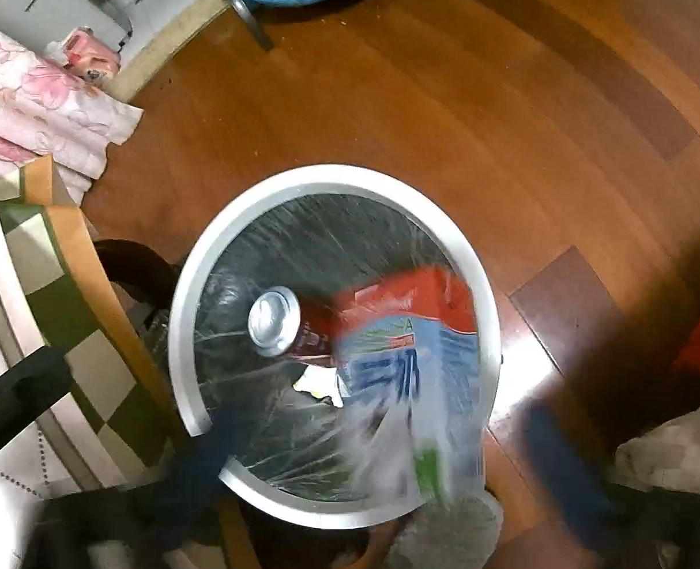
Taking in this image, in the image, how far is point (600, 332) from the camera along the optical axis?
1.245 feet

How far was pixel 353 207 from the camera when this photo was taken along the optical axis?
0.251 meters

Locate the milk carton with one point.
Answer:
(420, 368)

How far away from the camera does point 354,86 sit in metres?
0.560

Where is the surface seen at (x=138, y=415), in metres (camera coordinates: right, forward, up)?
(-0.229, 0.312, -0.134)

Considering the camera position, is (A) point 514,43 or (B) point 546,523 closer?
(B) point 546,523

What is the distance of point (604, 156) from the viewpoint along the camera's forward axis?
0.403 meters

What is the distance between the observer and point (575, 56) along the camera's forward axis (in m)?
0.433

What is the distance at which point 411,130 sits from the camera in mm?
511

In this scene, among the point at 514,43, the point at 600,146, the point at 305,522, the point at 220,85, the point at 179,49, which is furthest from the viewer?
the point at 179,49

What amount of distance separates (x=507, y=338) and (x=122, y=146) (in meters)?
1.035

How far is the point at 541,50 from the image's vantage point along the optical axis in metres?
0.456

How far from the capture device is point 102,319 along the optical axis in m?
0.329

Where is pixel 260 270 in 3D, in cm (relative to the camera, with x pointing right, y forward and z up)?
(-7.9, 31.1, 1.3)

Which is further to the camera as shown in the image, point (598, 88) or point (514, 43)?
point (514, 43)

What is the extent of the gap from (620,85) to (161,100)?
40.91 inches

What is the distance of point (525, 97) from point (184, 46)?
936mm

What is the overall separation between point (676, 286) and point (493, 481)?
382 millimetres
